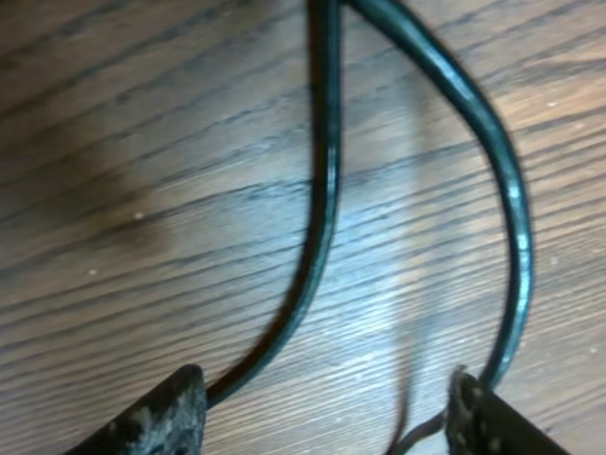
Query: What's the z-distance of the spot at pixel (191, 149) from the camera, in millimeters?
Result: 91 millimeters
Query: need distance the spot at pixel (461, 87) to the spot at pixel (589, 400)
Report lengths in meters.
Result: 0.195 meters
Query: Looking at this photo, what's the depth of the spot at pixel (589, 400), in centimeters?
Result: 20.8 centimeters
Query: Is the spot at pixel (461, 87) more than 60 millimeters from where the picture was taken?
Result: yes
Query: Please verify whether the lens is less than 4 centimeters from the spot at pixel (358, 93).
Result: no
